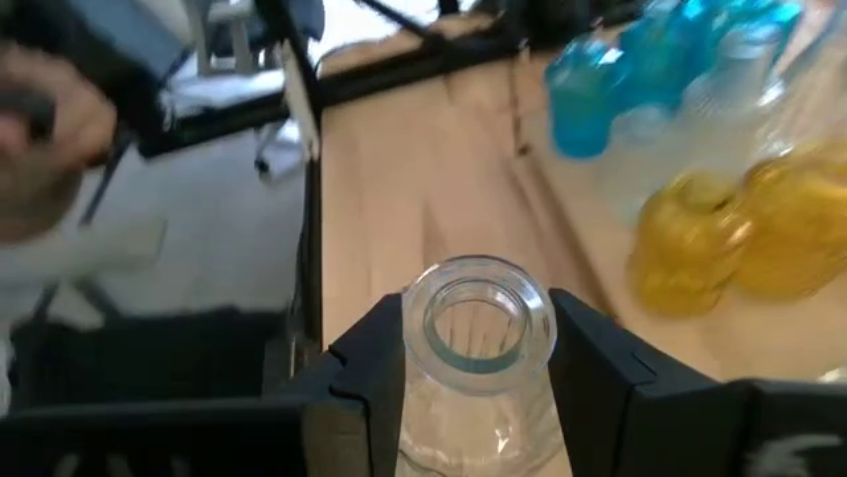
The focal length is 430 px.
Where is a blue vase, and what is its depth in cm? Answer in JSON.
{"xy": [584, 74], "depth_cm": 35.1}
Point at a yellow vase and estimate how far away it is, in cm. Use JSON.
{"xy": [695, 227], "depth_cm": 23.7}
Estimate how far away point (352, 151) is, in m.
0.567
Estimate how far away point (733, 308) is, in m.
0.289
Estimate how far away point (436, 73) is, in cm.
63.6
